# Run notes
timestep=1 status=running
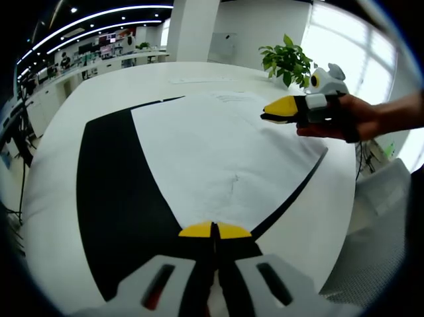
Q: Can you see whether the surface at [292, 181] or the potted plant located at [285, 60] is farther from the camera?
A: the potted plant located at [285, 60]
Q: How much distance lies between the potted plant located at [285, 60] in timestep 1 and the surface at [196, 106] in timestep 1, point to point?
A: 76.4 cm
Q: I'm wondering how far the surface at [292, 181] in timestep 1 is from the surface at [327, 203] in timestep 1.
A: 8.4 cm
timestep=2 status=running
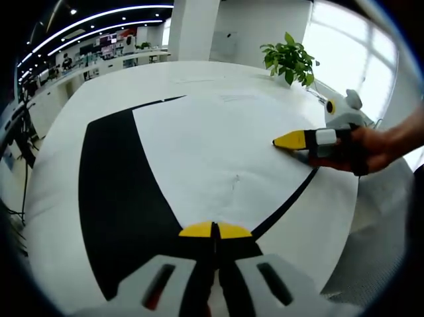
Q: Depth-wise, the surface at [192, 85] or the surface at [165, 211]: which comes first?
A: the surface at [165, 211]
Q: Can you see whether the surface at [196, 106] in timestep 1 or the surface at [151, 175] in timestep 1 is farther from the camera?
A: the surface at [196, 106] in timestep 1
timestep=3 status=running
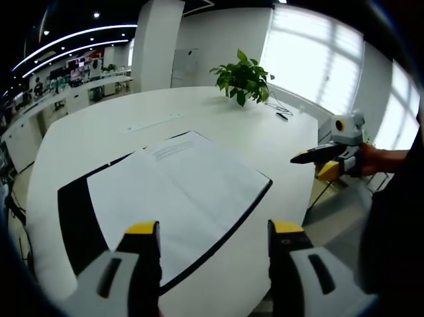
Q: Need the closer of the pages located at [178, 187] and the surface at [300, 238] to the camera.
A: the surface at [300, 238]
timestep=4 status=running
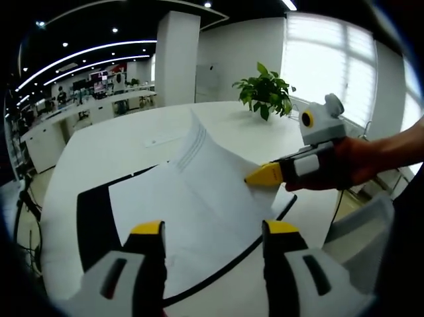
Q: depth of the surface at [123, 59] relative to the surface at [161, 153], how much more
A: 396.8 cm
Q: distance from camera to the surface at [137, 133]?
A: 56.8 cm
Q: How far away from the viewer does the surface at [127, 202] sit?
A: 25.4 cm
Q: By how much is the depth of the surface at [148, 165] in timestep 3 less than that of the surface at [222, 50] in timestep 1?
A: 226.8 cm
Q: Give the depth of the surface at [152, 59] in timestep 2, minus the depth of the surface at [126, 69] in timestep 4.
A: -131.9 cm
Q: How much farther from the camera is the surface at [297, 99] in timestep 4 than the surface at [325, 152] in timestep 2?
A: 175.4 cm
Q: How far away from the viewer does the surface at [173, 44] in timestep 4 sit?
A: 194.3 cm
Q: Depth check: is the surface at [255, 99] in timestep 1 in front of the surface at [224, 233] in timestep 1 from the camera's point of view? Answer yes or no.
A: no
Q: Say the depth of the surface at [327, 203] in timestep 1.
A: 15.9 cm
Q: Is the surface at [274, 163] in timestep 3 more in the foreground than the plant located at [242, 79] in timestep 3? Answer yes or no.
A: yes
